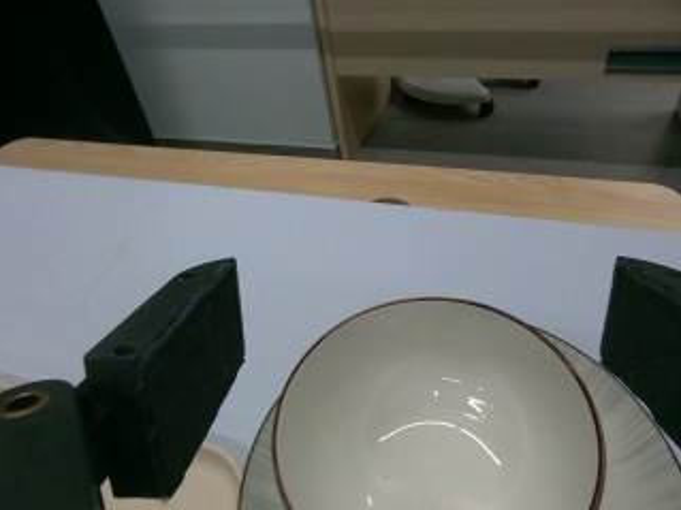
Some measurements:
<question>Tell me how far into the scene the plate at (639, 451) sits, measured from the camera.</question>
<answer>7.4 inches or so.</answer>
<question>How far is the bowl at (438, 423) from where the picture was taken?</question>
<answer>Close to 8.7 inches.</answer>
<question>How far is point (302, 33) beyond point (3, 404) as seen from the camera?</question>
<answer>About 49.0 inches.</answer>
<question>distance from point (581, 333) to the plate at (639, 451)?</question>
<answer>My estimate is 3.1 inches.</answer>
